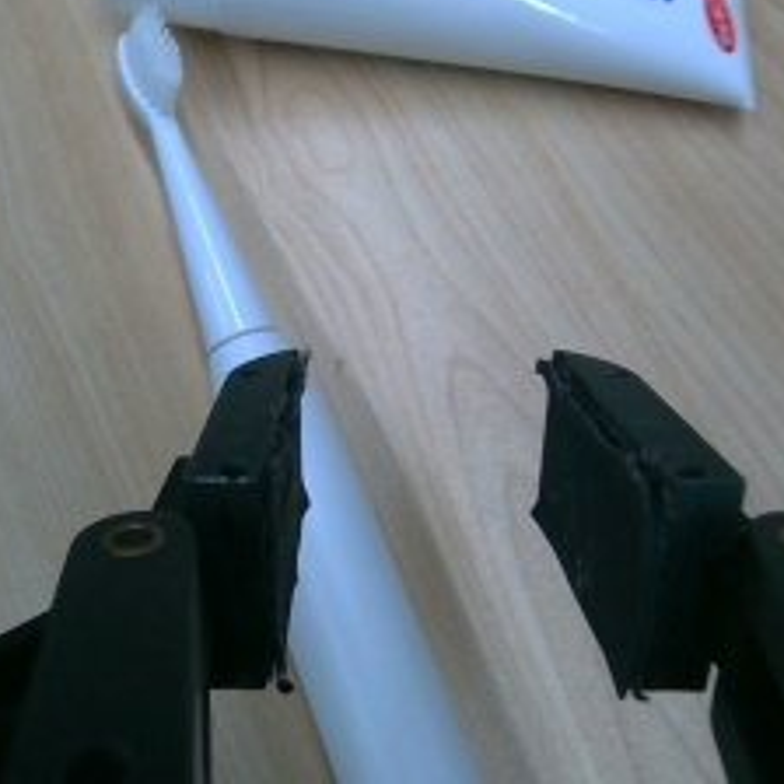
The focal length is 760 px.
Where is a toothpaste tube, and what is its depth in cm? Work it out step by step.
Location: (621, 15)
Edge pixels: (190, 26), (743, 26)
Size in pixels = 743 - 190 = 553 px
Physical size ≈ 12.9 cm
Distance from the camera = focal length * physical size / size in pixels = 760 * 12.9 / 553 = 17.7 cm
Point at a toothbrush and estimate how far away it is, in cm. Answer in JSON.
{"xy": [369, 670], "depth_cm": 14.4}
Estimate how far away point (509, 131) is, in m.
0.185
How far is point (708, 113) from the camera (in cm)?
18.6
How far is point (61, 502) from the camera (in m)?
0.165
